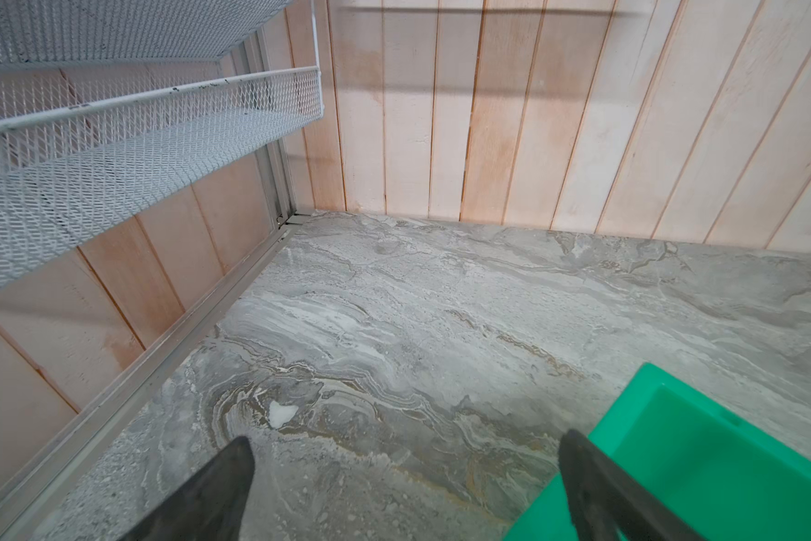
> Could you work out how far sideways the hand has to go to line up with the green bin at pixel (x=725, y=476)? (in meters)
Right by 0.145 m
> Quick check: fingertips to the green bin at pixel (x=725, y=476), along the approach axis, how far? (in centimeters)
2.3 cm
